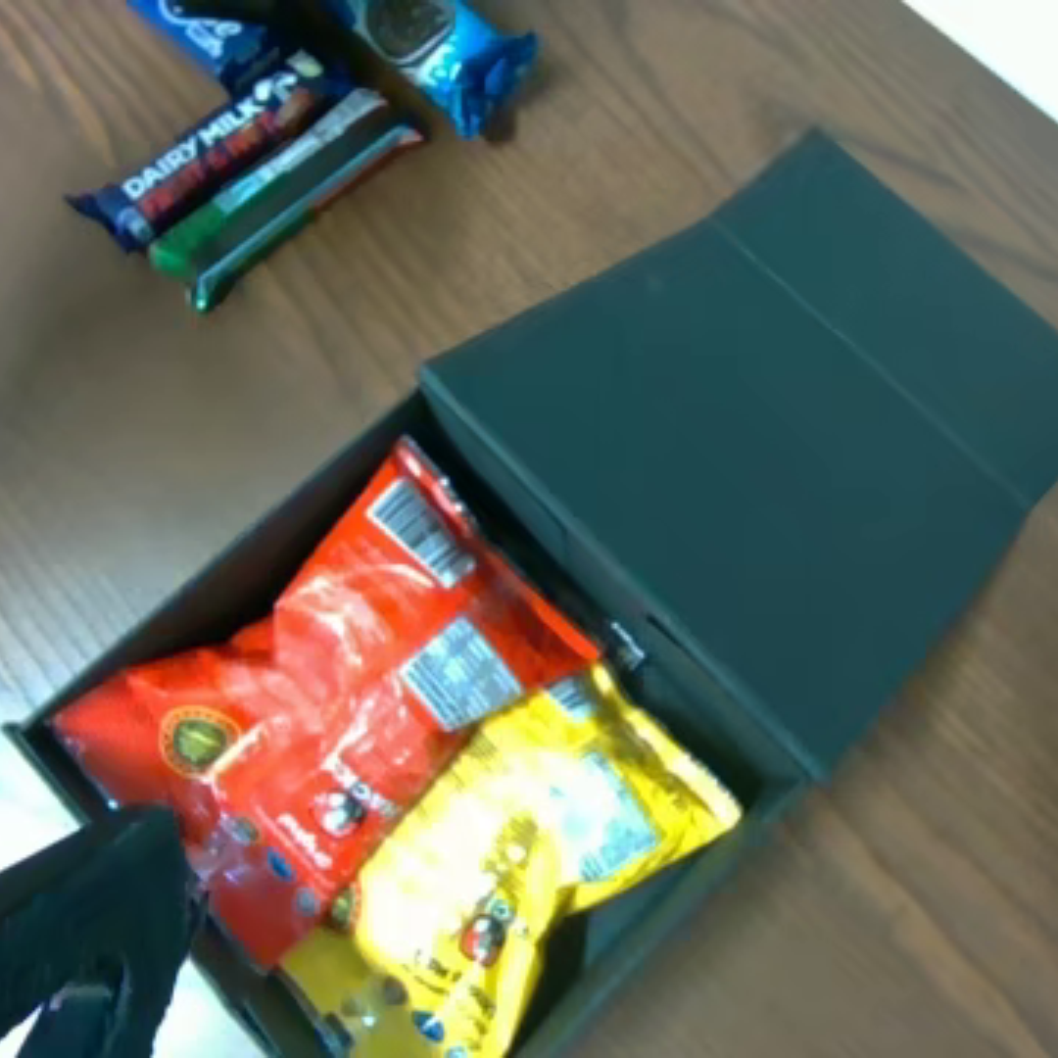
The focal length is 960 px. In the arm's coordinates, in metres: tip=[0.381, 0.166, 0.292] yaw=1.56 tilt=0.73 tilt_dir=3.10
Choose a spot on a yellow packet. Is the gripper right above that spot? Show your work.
Yellow packet: pixel (574, 803)
Spot straight below the gripper: (613, 834)
Gap right in the picture: about -0.014 m
Gap up in the picture: about 0.010 m
Picture right, in the arm's axes = (cos(yaw), sin(yaw)) = (cos(1.56), sin(1.56)) = (0.011, 1.000)
Picture up, in the arm's axes = (-sin(yaw), cos(yaw)) = (-1.000, 0.011)
Move = gap right * picture right + gap up * picture up = -0.014 * (0.011, 1.000) + 0.010 * (-1.000, 0.011) = (-0.010, -0.014) m
New position = tip + move = (0.381, 0.166) + (-0.010, -0.014) = (0.371, 0.152) m
Length of the move = sqrt((-0.010)^2 + (-0.014)^2) = 0.017 m
Lined up (within 0.02 m)? 0.017 < 0.02, so yes
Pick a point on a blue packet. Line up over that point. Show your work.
Blue packet: pixel (445, 57)
Spot straight below the gripper: (613, 834)
Gap right in the picture: about -0.081 m
Gap up in the picture: about 0.330 m
Picture right, in the arm's axes = (cos(yaw), sin(yaw)) = (cos(1.56), sin(1.56)) = (0.011, 1.000)
Picture up, in the arm's axes = (-sin(yaw), cos(yaw)) = (-1.000, 0.011)
Move = gap right * picture right + gap up * picture up = -0.081 * (0.011, 1.000) + 0.330 * (-1.000, 0.011) = (-0.331, -0.077) m
New position = tip + move = (0.381, 0.166) + (-0.331, -0.077) = (0.050, 0.089) m
Length of the move = sqrt((-0.331)^2 + (-0.077)^2) = 0.340 m
Already lined up (within 0.02 m)? 0.340 >= 0.02, so no
